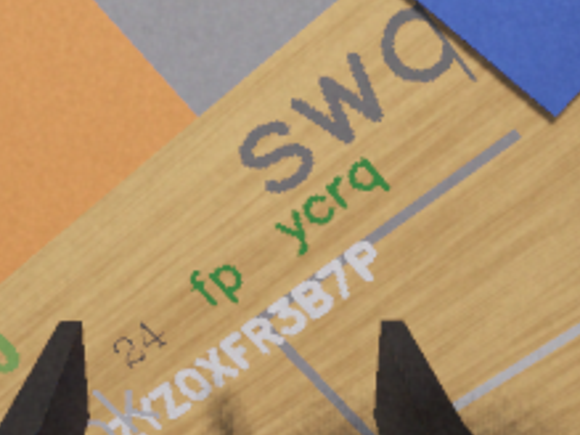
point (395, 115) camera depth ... 8.0 inches
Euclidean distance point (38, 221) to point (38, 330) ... 1.6 inches
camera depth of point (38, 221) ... 8.4 inches
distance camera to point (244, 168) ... 8.2 inches
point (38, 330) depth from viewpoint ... 9.0 inches
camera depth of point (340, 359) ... 9.3 inches
